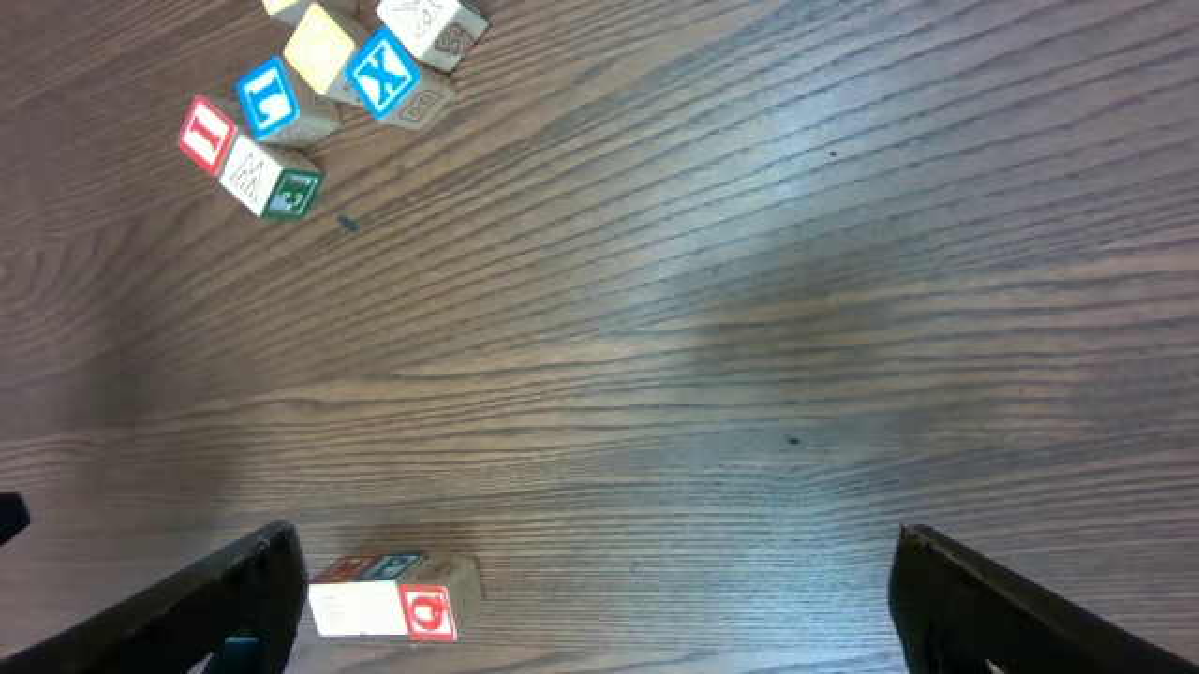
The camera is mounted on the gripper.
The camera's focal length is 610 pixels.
Question: Range to the cube @ (405, 92), in centimeters?
Answer: Approximately 26.5 cm

Question: Edge to edge, how wide is the cube @ (405, 92), in centimeters?
Answer: Approximately 2.9 cm

Question: Distance of the pale block @ (326, 40) from the lens, in centimeters?
Answer: Approximately 27.1 cm

